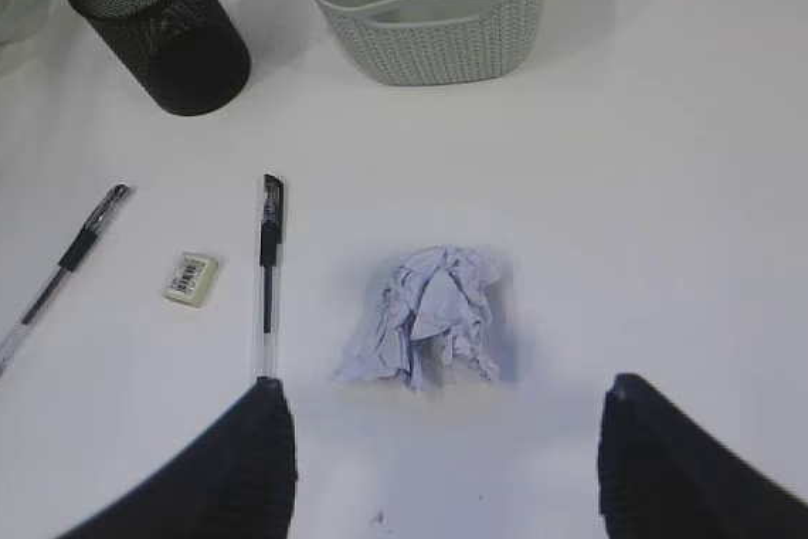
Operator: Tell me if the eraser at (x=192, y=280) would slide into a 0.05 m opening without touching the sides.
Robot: yes
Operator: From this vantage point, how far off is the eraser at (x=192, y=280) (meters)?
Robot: 0.448 m
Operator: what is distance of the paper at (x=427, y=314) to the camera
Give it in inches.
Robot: 15.2 in
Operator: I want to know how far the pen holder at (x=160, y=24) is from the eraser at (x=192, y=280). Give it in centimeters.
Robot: 16.1 cm
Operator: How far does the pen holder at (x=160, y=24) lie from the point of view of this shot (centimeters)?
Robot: 43.9 cm
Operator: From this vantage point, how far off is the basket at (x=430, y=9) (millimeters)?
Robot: 411 mm
